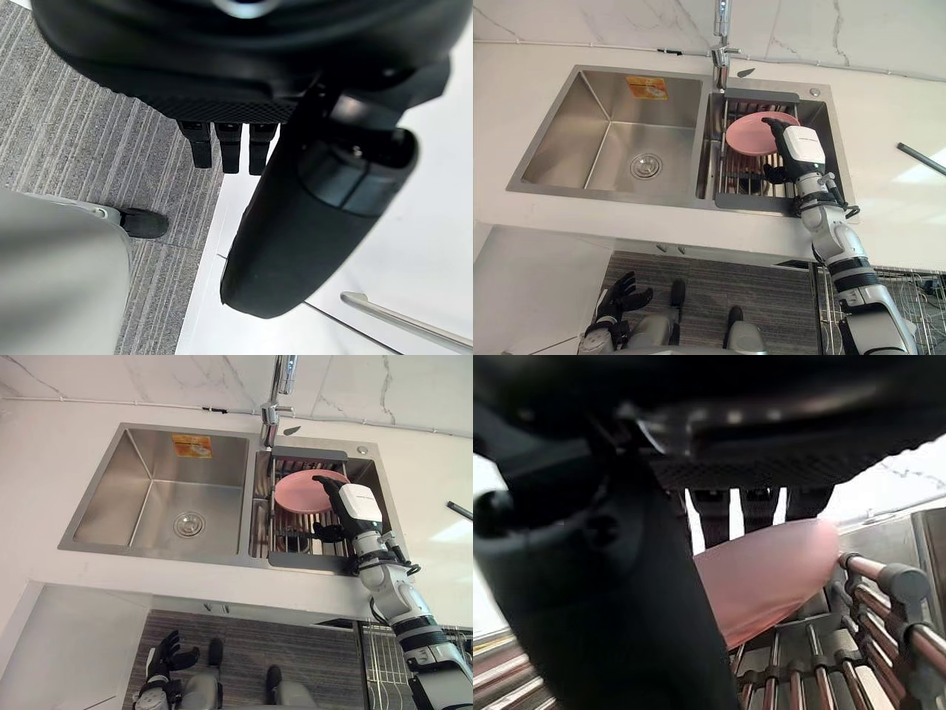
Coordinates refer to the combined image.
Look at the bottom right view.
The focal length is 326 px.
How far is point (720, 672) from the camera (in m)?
0.071
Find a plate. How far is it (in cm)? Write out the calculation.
Pixel: (770, 578)
Edges: (760, 530), (791, 613)
Size in pixels = sqrt((791 - 760)^2 + (613 - 530)^2) = 89 px
Physical size ≈ 3.5 cm
Distance from the camera = focal length * physical size / size in pixels = 326 * 3.5 / 89 = 12.8 cm
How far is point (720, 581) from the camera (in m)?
0.117
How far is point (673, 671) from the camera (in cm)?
6.2
